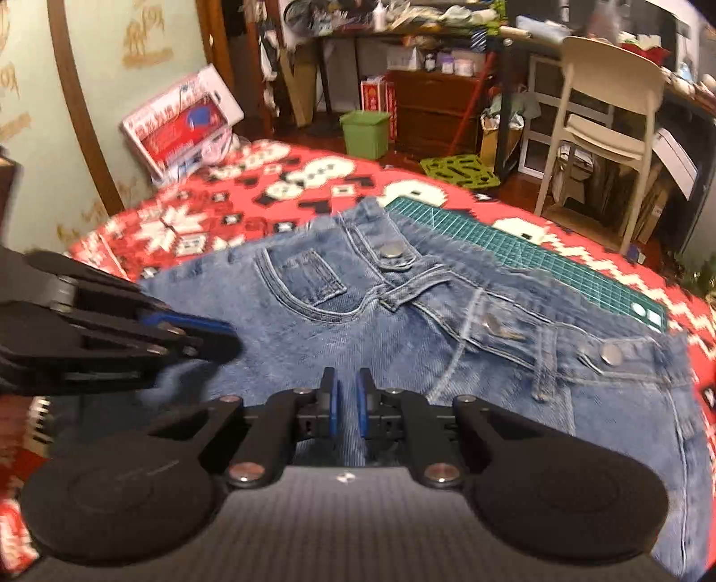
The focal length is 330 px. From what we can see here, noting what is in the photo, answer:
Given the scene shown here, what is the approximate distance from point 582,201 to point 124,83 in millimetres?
2143

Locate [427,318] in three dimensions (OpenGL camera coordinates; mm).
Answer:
(51, -15, -196)

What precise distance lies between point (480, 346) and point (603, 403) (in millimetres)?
86

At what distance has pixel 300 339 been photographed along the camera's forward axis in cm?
19.8

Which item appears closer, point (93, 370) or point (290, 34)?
point (93, 370)

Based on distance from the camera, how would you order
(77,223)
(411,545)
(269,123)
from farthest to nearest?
(269,123), (77,223), (411,545)

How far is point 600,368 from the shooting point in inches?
6.08

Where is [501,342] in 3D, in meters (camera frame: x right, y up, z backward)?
(0.091, -0.028, -0.173)

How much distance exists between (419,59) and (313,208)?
60.95 inches

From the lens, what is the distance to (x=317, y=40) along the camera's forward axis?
1.726m

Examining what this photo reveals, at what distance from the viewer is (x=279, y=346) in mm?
196

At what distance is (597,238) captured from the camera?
1028mm

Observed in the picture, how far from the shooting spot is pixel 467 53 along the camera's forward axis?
119.1 centimetres

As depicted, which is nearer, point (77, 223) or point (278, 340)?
point (278, 340)

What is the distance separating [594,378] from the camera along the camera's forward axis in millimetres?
151

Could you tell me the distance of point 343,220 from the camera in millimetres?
289

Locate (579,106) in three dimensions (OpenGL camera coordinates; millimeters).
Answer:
(1121, 883, -1087)

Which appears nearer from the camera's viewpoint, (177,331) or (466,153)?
(177,331)

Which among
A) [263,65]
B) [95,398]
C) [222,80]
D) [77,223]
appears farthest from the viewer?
[263,65]

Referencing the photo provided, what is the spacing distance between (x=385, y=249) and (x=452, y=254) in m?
0.054

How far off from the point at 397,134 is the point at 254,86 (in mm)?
886

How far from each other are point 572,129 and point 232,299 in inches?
44.76

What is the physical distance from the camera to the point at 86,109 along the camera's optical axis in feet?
3.041
